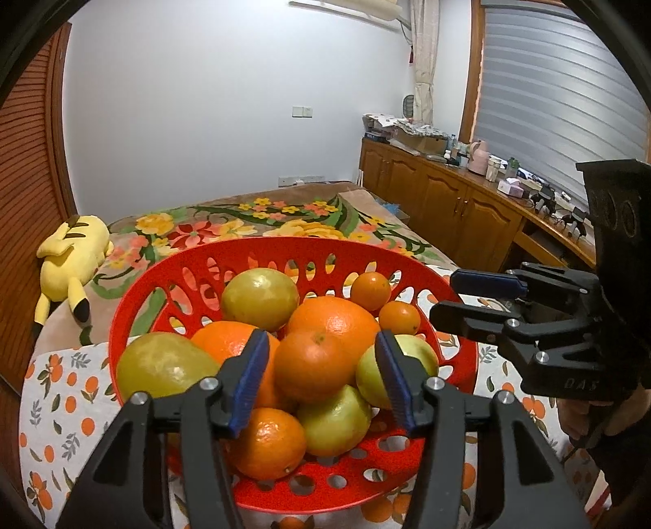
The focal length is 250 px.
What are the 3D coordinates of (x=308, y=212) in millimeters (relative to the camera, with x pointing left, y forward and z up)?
(71, 1150, 272)

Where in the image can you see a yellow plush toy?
[71, 261]

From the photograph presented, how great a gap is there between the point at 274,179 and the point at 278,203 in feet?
2.95

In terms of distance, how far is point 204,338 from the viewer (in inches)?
5.90

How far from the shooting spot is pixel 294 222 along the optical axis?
1.06 meters

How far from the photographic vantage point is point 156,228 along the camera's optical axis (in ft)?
3.05

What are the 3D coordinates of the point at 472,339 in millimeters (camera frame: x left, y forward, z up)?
(-79, 112, -37)

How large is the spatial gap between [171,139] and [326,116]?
4.093ft

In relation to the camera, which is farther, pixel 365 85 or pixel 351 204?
pixel 365 85

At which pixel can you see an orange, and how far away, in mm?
(311, 364), 128 mm

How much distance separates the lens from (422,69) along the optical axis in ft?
4.68

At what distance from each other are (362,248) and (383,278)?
0.04m

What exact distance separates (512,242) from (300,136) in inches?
67.52

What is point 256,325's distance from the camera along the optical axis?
18.8 centimetres

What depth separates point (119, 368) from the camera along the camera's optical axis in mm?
81

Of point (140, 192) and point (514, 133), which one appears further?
point (140, 192)

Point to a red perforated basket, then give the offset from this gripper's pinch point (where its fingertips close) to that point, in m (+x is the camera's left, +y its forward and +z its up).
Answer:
[285, 248], offset (0.038, 0.122, 0.057)

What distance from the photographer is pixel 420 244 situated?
3.338 feet

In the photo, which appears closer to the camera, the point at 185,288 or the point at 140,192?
the point at 185,288

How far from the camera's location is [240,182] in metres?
1.86
